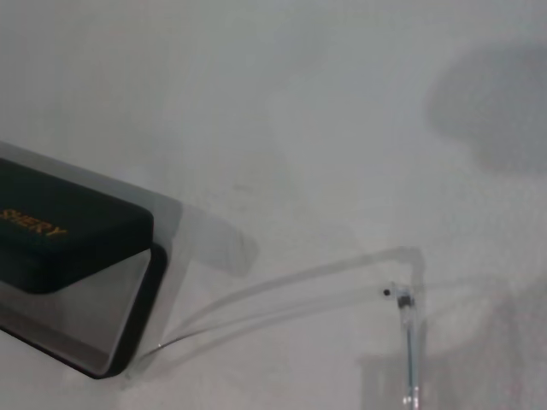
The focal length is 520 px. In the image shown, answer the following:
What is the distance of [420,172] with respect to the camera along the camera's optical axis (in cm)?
23.2

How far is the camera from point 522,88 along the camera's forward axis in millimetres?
226

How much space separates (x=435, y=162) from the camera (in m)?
0.23

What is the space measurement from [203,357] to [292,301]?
0.166 feet

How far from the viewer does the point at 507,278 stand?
0.21 metres

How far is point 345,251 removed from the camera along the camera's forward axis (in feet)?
0.77

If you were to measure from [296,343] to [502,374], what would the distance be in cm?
8.5

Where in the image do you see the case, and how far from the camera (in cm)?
(64, 225), 22.0 cm

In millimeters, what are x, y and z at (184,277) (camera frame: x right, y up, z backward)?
(-47, -35, -258)

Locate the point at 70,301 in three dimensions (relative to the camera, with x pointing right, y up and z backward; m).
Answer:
(-0.107, -0.049, -0.266)

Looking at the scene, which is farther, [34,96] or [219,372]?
[34,96]

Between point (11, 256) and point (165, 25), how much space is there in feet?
0.50

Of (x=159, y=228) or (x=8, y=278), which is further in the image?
(x=159, y=228)

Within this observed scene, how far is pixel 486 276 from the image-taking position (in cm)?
21.6

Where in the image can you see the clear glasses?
(409, 359)

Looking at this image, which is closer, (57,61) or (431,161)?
(431,161)

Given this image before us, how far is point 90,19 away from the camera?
0.30 metres

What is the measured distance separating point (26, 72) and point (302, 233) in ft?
0.64

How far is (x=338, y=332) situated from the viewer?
0.23 m
